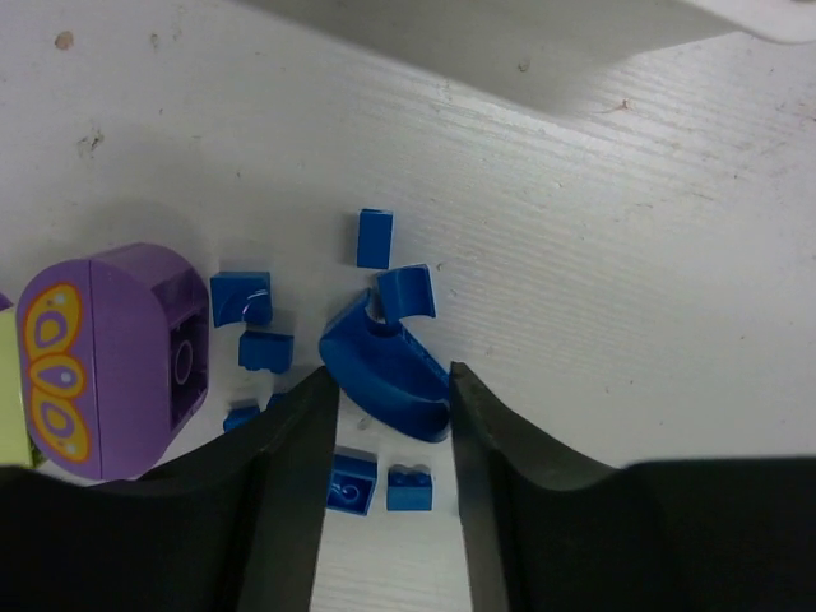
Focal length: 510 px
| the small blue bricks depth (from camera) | 14 cm. |
